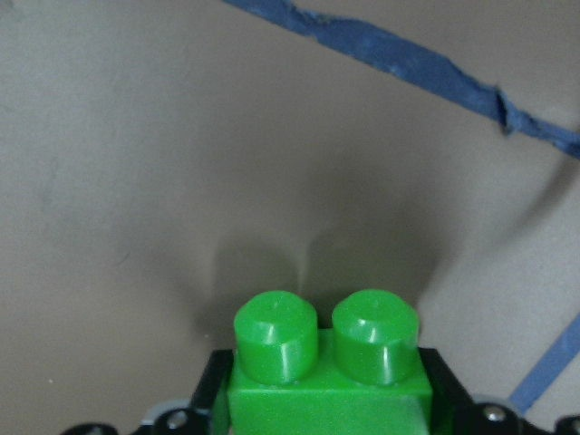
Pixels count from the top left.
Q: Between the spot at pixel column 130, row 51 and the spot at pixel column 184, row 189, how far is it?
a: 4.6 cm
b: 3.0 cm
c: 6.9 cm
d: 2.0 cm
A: a
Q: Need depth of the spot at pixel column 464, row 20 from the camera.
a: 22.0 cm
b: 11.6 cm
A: b
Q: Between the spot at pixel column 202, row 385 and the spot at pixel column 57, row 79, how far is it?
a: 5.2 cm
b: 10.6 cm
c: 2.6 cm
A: b
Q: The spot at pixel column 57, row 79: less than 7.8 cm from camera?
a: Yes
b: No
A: b
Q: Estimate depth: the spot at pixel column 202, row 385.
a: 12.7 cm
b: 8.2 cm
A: a
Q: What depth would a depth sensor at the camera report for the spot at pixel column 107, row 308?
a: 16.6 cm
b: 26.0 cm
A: a
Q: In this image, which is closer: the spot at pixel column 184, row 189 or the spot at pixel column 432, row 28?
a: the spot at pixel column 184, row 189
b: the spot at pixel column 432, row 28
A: b
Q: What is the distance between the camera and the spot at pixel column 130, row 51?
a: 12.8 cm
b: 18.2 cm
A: a
